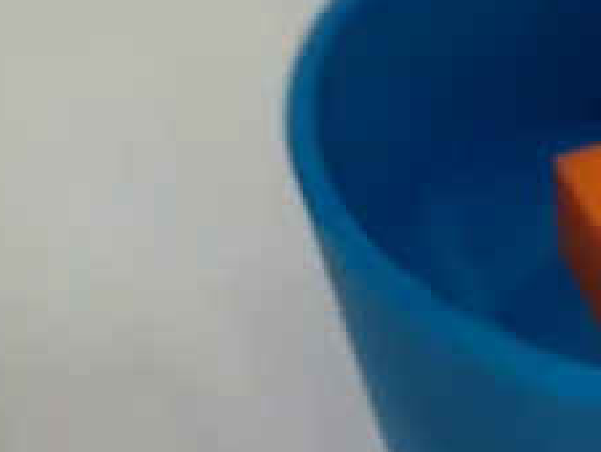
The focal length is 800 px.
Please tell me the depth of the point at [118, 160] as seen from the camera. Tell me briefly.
Around 32.4cm.
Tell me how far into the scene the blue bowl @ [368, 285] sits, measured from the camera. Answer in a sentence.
I'd estimate 14.6cm.
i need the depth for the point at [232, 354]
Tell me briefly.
25.3cm.
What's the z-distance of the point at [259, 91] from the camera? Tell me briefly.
Approximately 33.5cm.
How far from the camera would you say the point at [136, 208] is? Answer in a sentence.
It's roughly 30.4cm from the lens.
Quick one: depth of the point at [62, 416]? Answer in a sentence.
That's 25.1cm.
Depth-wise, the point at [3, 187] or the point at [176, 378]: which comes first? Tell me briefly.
The point at [176, 378], it seems.
